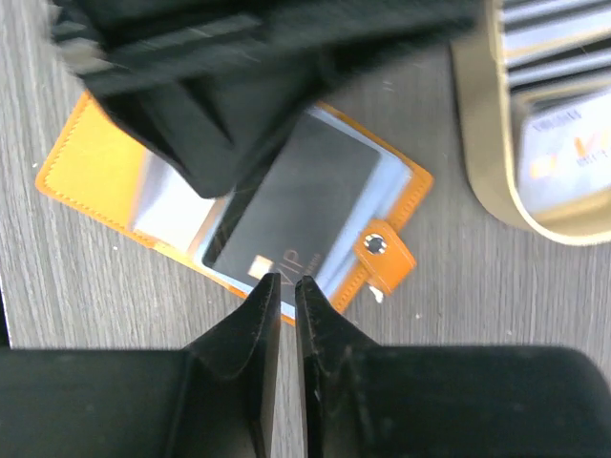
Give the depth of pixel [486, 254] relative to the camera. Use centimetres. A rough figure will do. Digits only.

22

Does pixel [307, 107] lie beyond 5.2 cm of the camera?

yes

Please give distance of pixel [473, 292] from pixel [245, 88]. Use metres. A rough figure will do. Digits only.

0.17

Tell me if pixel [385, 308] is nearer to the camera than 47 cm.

yes

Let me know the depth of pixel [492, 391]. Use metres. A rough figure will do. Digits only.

0.03

